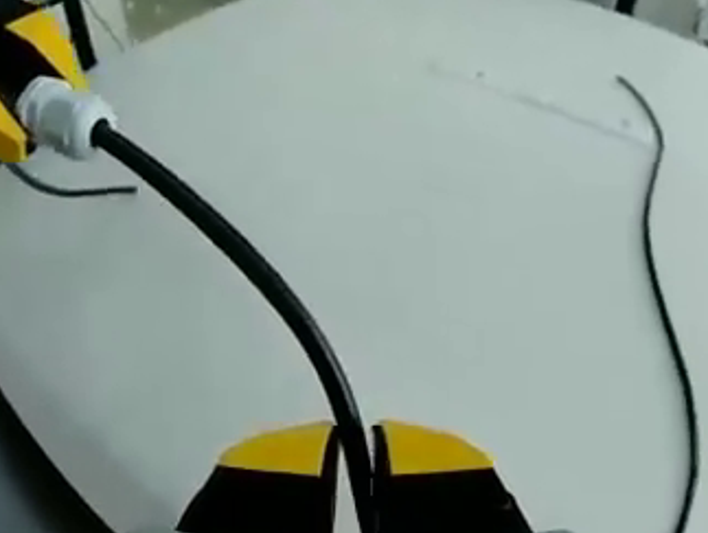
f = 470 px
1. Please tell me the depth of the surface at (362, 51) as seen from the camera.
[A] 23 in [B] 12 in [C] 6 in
[A] 23 in
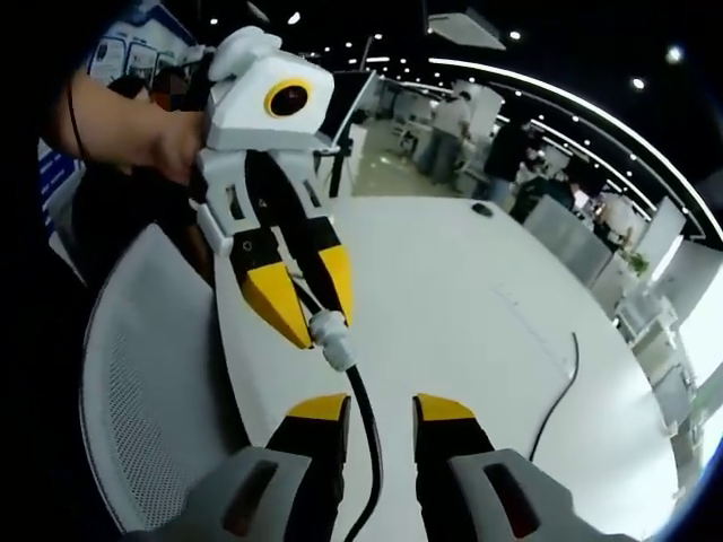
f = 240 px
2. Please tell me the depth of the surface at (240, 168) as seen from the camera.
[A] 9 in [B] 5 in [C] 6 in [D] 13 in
[B] 5 in
